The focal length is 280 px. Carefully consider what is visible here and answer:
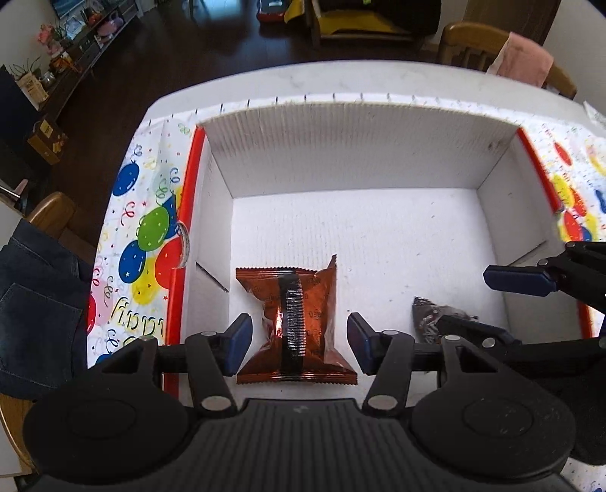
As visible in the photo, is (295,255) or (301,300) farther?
(295,255)

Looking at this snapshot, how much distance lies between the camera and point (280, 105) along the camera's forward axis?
19.0cm

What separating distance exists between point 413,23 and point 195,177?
1.943m

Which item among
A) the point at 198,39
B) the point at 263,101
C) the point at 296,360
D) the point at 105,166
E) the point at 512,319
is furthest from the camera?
the point at 198,39

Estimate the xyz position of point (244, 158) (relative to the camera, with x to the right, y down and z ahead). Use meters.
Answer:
(-0.048, -0.082, 0.235)

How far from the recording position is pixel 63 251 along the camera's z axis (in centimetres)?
33.8

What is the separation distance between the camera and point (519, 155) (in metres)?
0.187

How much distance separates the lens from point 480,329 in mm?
126

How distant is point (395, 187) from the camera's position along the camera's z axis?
0.914ft

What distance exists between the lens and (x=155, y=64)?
5.602ft

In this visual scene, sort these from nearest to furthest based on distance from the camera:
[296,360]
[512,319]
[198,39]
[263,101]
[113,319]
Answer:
[296,360]
[512,319]
[113,319]
[263,101]
[198,39]

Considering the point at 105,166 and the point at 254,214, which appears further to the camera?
the point at 105,166

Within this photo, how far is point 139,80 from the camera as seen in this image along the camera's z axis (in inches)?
64.15

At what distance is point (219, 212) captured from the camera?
0.235 m

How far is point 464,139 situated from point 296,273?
19.1 cm

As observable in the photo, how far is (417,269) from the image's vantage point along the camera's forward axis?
0.249m

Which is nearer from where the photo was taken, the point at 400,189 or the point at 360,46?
the point at 400,189

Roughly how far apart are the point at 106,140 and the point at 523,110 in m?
1.983

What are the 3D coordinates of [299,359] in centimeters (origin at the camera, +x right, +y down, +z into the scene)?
(0.0, 7.3, 18.5)

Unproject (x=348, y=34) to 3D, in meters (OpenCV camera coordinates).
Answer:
(0.317, -1.420, 1.426)

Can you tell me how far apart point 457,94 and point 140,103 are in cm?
191.4

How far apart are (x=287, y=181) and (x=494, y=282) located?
201mm

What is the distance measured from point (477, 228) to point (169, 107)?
44.7 centimetres
